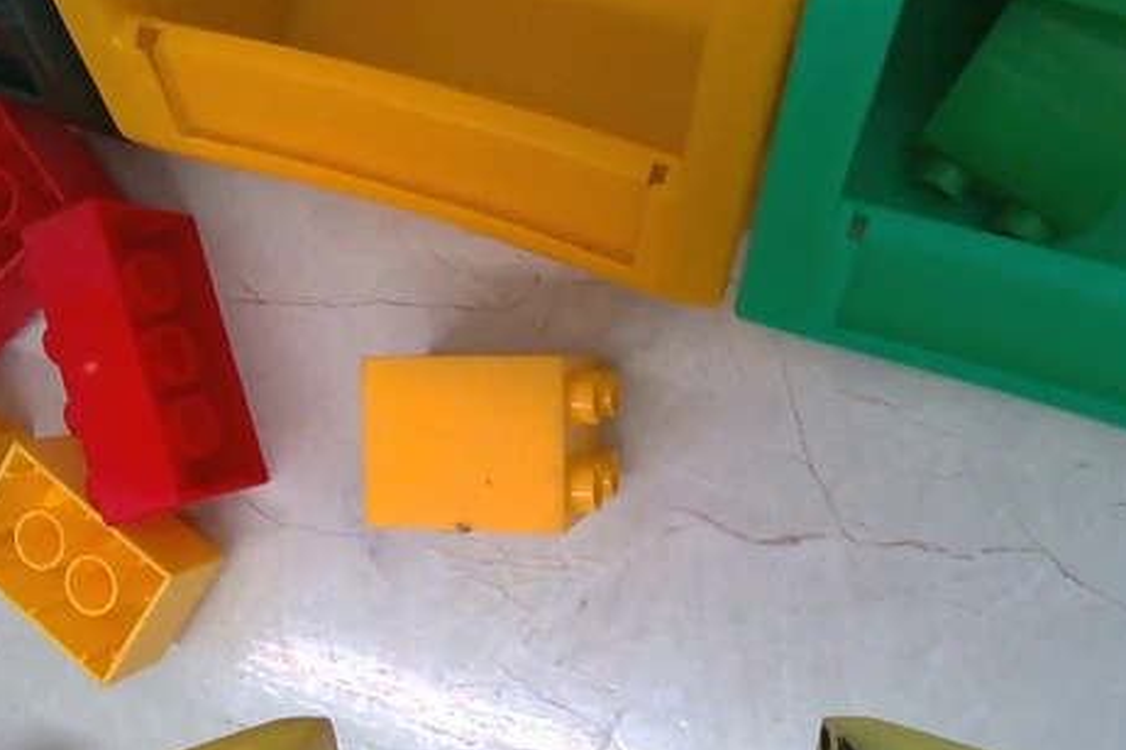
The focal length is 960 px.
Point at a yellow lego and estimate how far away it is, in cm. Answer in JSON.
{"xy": [482, 443], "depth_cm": 17.1}
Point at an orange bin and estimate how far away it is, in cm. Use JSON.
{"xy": [509, 28], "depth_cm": 19.2}
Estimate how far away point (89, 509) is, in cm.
20.1
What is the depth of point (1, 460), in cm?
22.5
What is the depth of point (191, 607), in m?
0.217
